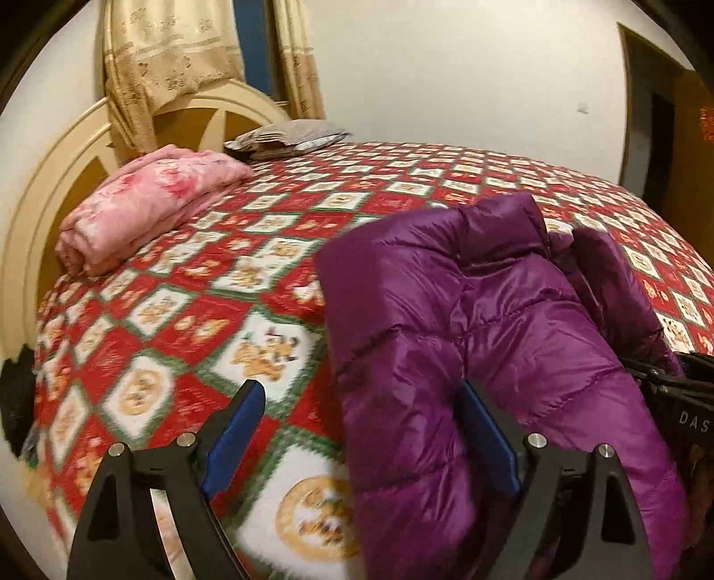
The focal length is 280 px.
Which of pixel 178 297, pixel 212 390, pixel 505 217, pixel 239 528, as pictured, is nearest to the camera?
pixel 239 528

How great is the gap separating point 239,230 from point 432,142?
1920mm

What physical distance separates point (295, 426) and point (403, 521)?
0.105 m

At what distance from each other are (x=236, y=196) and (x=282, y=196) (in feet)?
0.528

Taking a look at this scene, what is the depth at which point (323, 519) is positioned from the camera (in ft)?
0.364

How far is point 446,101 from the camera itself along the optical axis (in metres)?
1.540

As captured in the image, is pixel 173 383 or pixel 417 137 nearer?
pixel 173 383

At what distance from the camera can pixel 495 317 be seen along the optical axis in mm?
123

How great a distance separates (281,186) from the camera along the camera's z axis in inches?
24.51

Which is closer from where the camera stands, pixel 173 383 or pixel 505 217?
pixel 505 217

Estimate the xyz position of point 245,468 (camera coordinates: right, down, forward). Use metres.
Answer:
(-0.067, 0.095, 0.132)

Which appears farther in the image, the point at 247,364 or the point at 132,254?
the point at 132,254

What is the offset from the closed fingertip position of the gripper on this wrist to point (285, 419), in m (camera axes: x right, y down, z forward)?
(-0.047, 0.036, 0.030)

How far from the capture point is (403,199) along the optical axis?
1.530 ft

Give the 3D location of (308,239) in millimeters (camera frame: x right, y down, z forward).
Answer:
(-72, -96, 376)

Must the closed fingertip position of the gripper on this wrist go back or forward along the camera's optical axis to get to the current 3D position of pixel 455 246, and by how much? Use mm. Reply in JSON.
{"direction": "forward", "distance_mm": 22}

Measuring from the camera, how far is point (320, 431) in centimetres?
15.4

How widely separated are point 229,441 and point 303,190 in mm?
587

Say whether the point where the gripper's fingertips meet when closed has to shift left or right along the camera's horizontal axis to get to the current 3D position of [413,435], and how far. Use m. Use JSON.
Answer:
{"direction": "right", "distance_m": 0.018}

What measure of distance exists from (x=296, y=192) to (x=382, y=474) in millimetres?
592

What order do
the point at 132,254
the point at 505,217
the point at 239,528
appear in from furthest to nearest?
the point at 132,254, the point at 505,217, the point at 239,528

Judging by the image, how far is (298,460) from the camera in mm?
139

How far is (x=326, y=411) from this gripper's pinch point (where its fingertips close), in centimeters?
5.1

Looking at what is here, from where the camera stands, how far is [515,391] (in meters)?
0.094

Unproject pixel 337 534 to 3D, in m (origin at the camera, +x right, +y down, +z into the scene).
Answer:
(-0.011, 0.115, 0.104)

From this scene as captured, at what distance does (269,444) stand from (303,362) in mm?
68

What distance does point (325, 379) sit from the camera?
18.6cm
